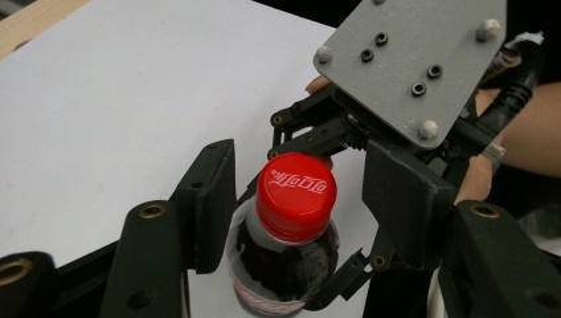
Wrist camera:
Question: Is the width of the red cap at 297,187 greater than 1cm? Return a boolean.
Answer: True

Question: With respect to the image's vertical axis, is the bottle displaced down or up from the red cap at 297,187?
Answer: Down

